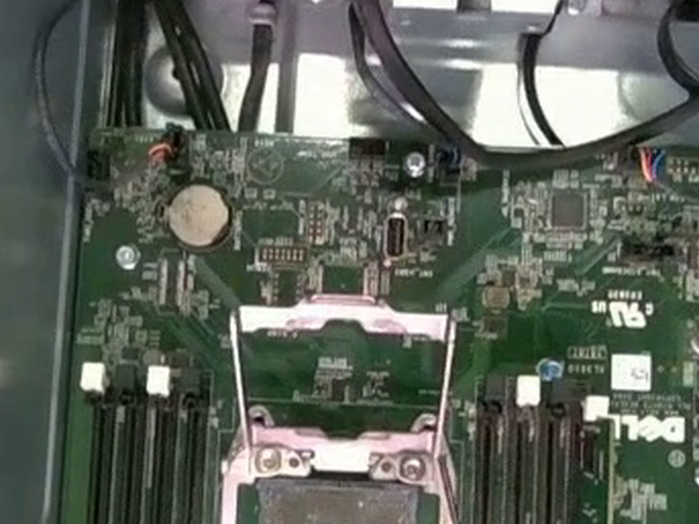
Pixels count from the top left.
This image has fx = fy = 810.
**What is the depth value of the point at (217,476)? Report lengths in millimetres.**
259 millimetres

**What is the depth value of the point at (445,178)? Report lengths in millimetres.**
273 millimetres

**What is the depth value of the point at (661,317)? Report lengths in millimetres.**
267 millimetres

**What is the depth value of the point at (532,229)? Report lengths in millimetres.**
271 millimetres

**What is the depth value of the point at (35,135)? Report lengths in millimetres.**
241 millimetres

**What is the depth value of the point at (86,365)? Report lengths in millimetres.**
249 millimetres

